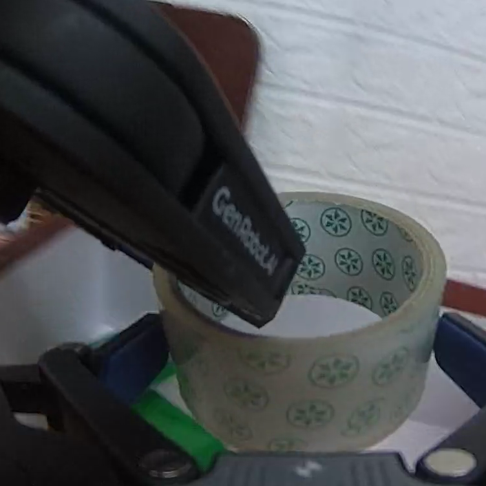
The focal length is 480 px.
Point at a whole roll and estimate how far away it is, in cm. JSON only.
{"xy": [315, 377], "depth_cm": 9.7}
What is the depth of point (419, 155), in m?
0.459
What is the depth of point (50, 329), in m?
0.237
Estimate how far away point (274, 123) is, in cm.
43.4
